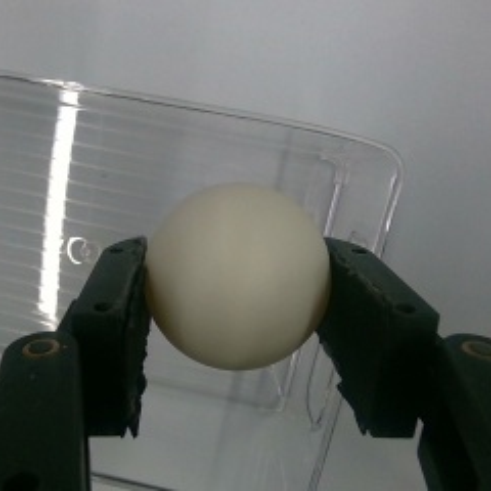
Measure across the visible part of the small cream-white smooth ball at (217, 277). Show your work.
Actual size ≈ 3.3 cm
Edge pixels: (148, 277), (328, 277)
Size in pixels = 328 − 148 = 180 px
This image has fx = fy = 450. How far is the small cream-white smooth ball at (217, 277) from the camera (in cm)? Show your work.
Distance = focal length × actual size ÷ size in pixels = 450 × 3.3 ÷ 180 = 8.2 cm
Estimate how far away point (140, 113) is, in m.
0.235
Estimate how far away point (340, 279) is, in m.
0.080
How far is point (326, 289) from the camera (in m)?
0.082
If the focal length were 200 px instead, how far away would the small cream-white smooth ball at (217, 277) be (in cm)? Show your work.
Distance = focal length × actual size ÷ size in pixels = 200 × 3.3 ÷ 180 = 3.7 cm
